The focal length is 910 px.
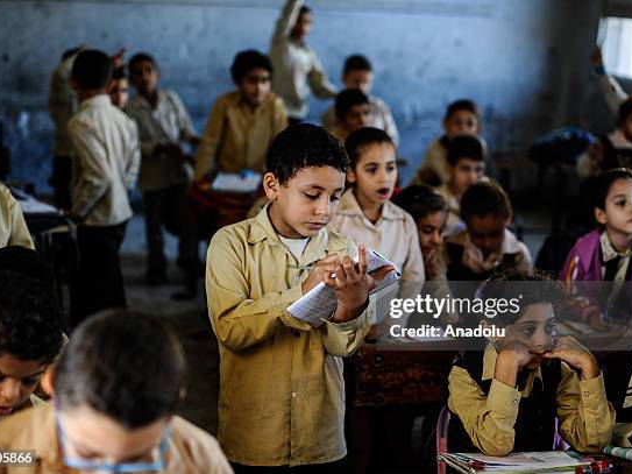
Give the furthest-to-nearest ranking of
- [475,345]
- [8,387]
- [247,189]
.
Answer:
1. [247,189]
2. [475,345]
3. [8,387]

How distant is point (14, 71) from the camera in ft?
25.1

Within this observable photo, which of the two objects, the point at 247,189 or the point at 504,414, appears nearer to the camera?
the point at 504,414

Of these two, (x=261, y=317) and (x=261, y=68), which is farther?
(x=261, y=68)

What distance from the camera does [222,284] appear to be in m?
2.20

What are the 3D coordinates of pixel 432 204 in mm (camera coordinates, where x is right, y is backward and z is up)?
(460, -3613, 129)

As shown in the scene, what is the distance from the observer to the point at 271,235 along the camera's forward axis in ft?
7.32

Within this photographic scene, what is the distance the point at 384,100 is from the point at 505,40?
1.36 metres

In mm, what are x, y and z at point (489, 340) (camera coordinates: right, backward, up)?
(457, -2410, -273)

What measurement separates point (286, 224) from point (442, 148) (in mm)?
3422

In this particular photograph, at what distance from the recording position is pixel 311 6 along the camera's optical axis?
8187mm

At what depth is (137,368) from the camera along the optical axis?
1213 mm

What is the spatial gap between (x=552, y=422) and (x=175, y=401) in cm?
141

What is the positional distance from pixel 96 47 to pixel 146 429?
6925 millimetres

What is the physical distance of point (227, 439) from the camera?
7.40 feet

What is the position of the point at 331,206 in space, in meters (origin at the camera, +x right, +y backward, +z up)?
(0.04, -2.20, 0.07)

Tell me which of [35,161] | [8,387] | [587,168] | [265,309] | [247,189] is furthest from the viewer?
[35,161]

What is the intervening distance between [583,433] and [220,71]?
6.31m

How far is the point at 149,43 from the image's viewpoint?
786cm

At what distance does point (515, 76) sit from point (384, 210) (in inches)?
237

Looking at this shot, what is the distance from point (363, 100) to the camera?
5.40m

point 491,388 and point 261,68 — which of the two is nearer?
point 491,388

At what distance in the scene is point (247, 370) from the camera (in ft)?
7.33
